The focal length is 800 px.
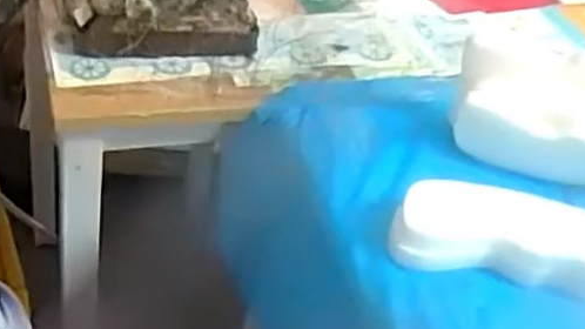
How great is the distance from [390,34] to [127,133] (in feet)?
1.151

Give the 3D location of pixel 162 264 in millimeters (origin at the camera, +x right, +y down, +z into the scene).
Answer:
(-254, 196, 1564)

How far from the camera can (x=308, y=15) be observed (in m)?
0.960

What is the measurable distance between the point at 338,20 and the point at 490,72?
0.775ft

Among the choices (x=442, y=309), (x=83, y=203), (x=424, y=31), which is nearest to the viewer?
(x=442, y=309)

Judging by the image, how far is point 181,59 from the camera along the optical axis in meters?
0.825

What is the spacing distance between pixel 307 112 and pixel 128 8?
0.690 ft

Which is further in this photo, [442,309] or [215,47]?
[215,47]

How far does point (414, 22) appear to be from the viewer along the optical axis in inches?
39.02

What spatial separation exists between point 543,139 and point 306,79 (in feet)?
0.807

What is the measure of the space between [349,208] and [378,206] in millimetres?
27

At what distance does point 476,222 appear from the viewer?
698 mm

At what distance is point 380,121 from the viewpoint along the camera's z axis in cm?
82.6

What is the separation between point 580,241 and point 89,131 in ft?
1.494

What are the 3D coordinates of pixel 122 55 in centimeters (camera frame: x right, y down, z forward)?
(-17.4, -11.1, 80.9)

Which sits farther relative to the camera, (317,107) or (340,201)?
(317,107)

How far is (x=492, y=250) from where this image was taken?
0.694 meters

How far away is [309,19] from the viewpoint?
95.3 cm

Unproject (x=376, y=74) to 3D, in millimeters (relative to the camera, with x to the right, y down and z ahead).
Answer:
(92, -100, 898)

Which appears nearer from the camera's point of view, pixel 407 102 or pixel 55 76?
pixel 55 76

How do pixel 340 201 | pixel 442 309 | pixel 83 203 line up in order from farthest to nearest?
pixel 83 203, pixel 340 201, pixel 442 309

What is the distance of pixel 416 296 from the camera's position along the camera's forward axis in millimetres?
667

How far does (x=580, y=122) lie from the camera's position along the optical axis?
75.9cm
